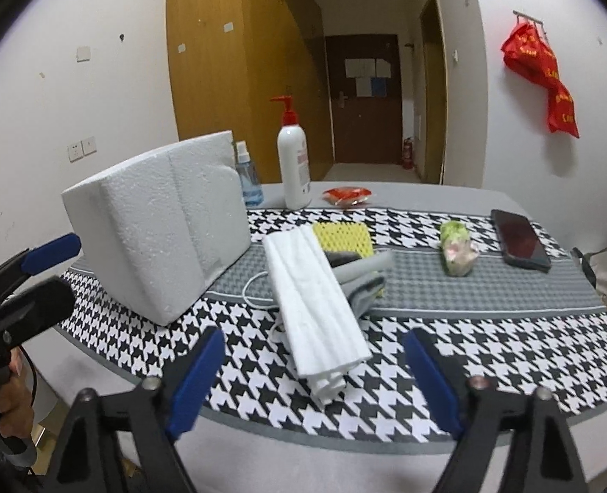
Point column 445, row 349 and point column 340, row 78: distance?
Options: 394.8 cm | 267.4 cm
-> 394.8 cm
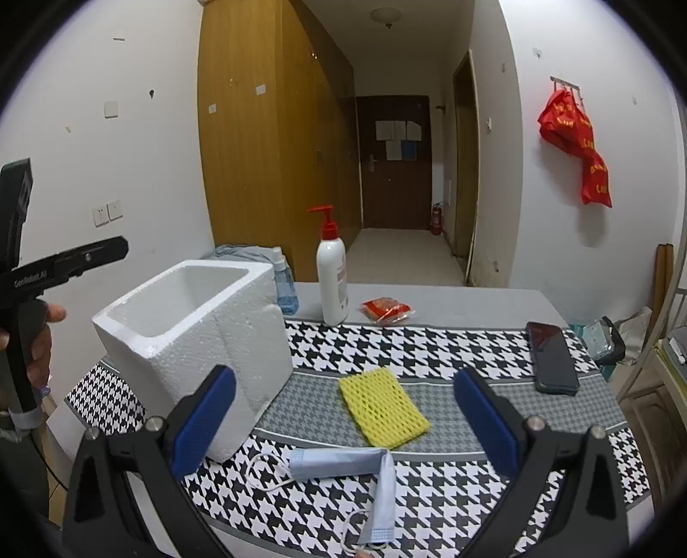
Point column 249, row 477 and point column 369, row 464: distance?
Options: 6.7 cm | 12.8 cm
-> 12.8 cm
